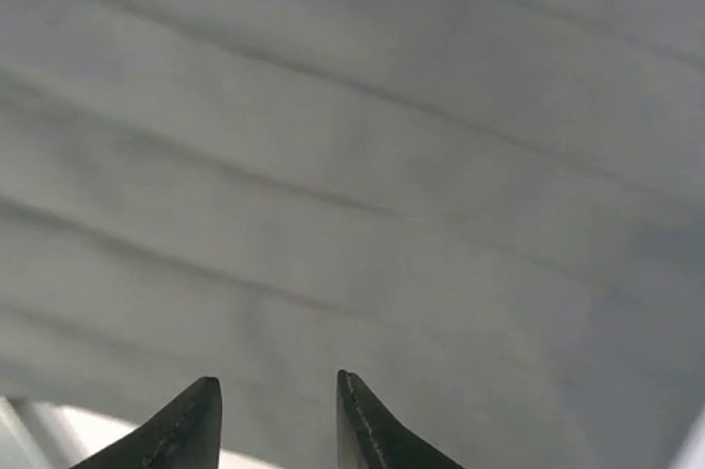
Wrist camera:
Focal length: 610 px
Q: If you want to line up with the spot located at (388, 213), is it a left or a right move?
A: right
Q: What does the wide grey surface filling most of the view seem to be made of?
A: Fabric
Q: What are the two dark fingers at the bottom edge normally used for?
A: They are normally used for gripping and holding objects.
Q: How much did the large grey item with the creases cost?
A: The photo can't show what it cost, so I can't tell.
